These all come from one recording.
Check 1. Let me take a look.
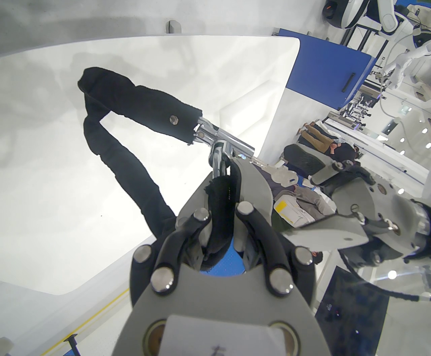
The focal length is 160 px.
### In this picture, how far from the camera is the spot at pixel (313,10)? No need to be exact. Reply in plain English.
Estimated at 158cm.

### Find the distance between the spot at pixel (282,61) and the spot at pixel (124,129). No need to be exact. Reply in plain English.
Approximately 53cm.

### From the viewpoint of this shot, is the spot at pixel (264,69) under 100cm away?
yes

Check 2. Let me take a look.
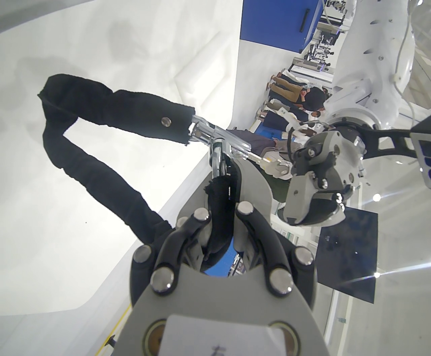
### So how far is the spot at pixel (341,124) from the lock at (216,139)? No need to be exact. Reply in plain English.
Just about 18cm.

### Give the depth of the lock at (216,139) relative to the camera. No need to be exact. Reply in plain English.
12cm, roughly.

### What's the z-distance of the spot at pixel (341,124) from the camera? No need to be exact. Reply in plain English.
It's roughly 21cm from the lens.

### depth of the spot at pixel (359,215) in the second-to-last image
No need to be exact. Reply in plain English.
Close to 12cm.

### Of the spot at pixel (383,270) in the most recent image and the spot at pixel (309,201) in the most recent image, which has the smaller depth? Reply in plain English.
It's the spot at pixel (309,201) in the most recent image.

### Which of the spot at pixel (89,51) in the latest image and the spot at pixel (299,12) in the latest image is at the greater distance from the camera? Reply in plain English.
It's the spot at pixel (299,12) in the latest image.

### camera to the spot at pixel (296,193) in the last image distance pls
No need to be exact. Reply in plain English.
Approximately 16cm.

